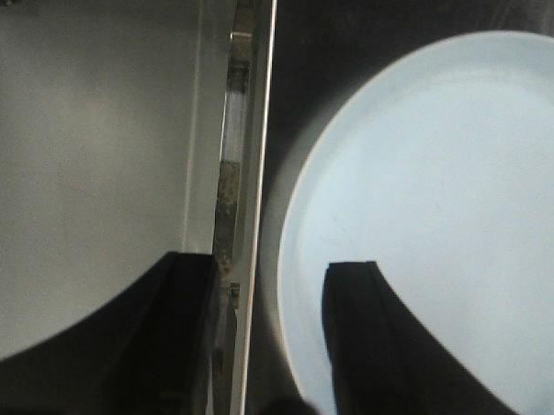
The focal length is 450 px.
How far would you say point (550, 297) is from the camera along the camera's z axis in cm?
20.4

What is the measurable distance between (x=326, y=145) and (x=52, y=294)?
0.882m

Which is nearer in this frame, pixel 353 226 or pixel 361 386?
pixel 361 386

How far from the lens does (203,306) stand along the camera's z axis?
3.56 inches

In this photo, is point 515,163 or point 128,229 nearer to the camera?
point 515,163

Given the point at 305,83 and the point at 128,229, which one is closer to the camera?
the point at 305,83

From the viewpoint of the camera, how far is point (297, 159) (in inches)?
7.18

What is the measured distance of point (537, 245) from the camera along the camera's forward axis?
7.95 inches

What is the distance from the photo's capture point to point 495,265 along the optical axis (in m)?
0.199

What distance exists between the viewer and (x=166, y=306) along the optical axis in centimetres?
9.0

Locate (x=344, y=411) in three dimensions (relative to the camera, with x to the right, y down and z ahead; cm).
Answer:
(1.2, 3.6, 8.4)

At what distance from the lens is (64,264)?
2.944 ft

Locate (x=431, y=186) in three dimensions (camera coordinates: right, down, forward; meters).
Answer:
(0.065, -0.009, 0.193)

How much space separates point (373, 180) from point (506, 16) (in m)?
0.094

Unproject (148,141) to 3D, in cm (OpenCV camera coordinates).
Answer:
(-25.5, -13.0, 88.5)

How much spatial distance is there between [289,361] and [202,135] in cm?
75.7

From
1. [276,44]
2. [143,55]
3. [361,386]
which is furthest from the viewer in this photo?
[143,55]

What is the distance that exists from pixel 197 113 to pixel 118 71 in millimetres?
169

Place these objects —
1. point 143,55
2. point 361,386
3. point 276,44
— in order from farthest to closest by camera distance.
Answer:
1. point 143,55
2. point 276,44
3. point 361,386

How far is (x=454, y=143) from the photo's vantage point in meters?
0.193

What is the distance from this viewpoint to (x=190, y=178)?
91.1cm

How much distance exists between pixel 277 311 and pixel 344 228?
0.044m

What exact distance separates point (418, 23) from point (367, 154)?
0.059 m
